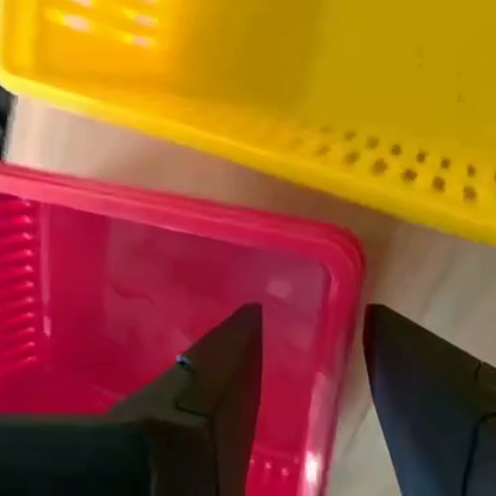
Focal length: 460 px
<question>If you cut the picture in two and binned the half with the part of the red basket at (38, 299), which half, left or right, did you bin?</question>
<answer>left</answer>
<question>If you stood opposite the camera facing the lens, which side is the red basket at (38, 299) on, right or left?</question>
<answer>right</answer>
